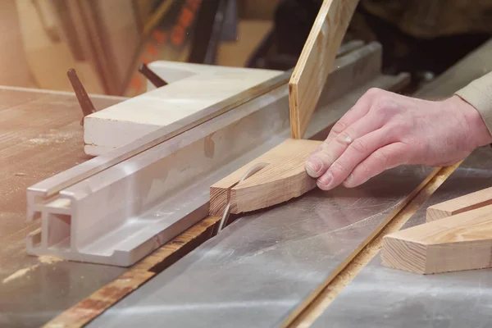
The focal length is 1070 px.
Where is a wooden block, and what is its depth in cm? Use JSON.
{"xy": [266, 179], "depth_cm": 102.0}
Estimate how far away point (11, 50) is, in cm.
120.1
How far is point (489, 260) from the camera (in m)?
0.914
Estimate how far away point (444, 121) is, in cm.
106.0
